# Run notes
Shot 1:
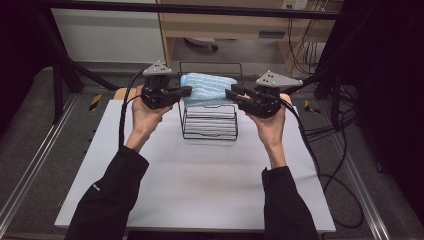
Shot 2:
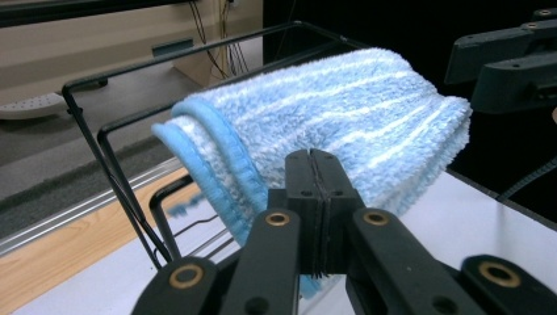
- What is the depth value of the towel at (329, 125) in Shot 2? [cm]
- 11.6 centimeters
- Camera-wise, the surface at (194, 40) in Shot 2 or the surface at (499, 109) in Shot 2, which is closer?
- the surface at (499, 109) in Shot 2
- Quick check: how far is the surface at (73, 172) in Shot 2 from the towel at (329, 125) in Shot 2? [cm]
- 145.9 centimeters
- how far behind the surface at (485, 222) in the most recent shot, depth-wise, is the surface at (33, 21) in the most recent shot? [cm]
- 27.7 centimeters
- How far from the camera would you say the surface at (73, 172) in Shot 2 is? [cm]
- 124.5 centimeters
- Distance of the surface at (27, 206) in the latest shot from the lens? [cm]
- 110.2 centimeters
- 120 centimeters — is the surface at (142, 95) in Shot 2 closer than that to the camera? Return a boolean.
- false
